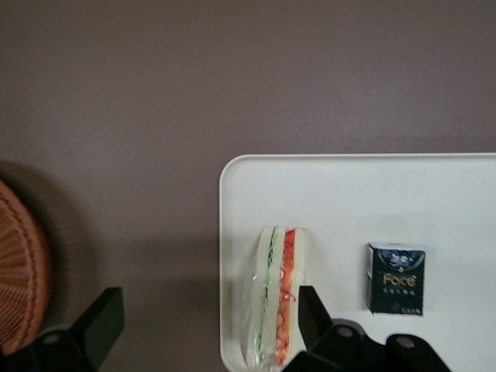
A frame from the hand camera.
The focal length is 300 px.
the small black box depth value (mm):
314
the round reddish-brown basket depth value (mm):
338
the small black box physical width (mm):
55
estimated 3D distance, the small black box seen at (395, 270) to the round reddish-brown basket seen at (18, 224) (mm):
418
